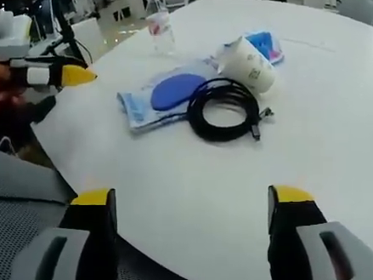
How far is it from the point at <261, 192> over to the pale paper cup at <249, 64>?
A) 17.7 cm B) 36.3 cm C) 8.6 cm

A

Depth to the pale paper cup at <249, 64>, please.
A) 23.5 cm B) 15.7 cm C) 35.3 cm

A

At what distance from the camera does the point at <205, 72> appear?
A) 18.5 cm B) 33.2 cm C) 10.2 cm

B

The point at <233, 8> — depth?
A) 112.1 cm B) 66.4 cm

B

Which sits in front relative to the camera, the point at <175, 247> or the point at <182, 190>?
A) the point at <182, 190> B) the point at <175, 247>

B

Need depth of the point at <261, 192> from the camera.
A) 13.3 cm B) 39.2 cm C) 19.1 cm D) 27.4 cm

C

Which is at less depth: the point at <138, 86> or the point at <241, 175>?
A) the point at <241, 175> B) the point at <138, 86>

A

How far from the point at <205, 72> is the point at <175, 247>?
A) 52.6 cm B) 91.8 cm C) 30.1 cm D) 160.1 cm

C

